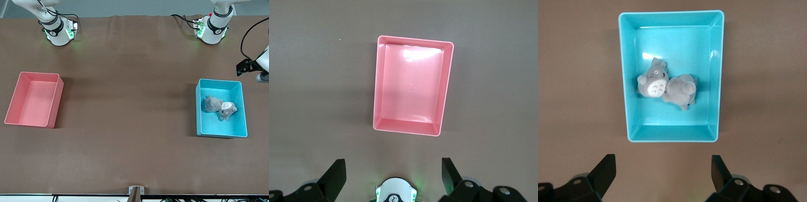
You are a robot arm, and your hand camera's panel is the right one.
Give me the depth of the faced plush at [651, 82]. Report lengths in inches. ~16.8 in.
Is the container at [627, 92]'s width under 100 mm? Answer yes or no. No.
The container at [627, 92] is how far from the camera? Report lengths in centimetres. ~42.1 cm.
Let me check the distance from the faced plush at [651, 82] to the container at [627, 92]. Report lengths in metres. ~0.070 m.
